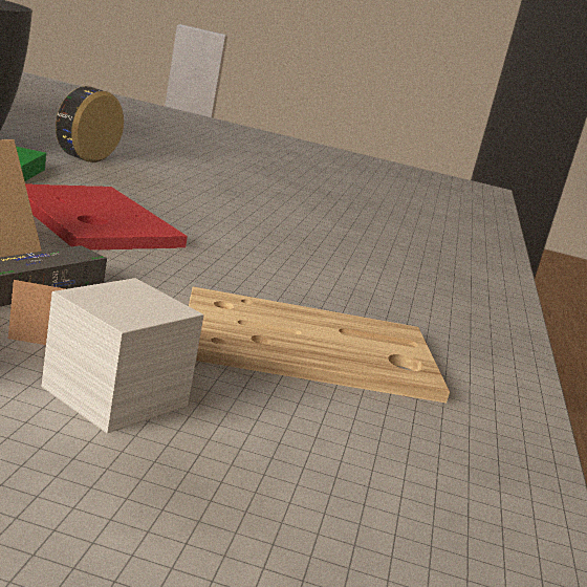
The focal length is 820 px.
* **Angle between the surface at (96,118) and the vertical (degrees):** 0
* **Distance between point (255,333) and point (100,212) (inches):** 10.3
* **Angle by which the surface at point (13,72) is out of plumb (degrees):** 8
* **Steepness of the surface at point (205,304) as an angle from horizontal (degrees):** 0
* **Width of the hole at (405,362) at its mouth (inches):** 1.0
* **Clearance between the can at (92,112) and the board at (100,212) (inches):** 5.0
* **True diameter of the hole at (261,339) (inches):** 0.6
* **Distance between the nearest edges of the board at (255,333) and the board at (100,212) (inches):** 4.2
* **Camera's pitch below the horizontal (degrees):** 19
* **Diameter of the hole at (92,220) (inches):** 1.0
